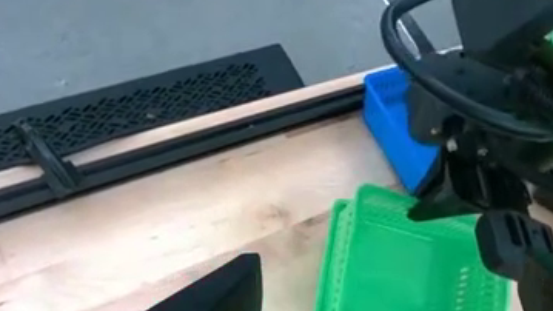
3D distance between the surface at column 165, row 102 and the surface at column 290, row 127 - 353 millimetres
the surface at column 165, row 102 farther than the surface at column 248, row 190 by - 338 millimetres
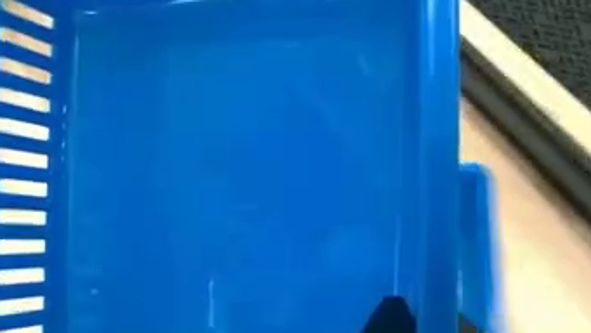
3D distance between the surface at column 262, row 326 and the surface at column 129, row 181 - 58 millimetres
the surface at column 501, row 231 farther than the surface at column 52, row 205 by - 136 millimetres
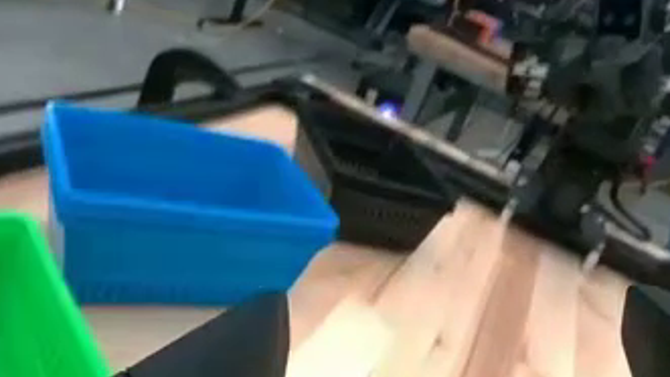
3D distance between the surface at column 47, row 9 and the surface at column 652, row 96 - 3901 millimetres
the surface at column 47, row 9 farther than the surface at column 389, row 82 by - 833 millimetres
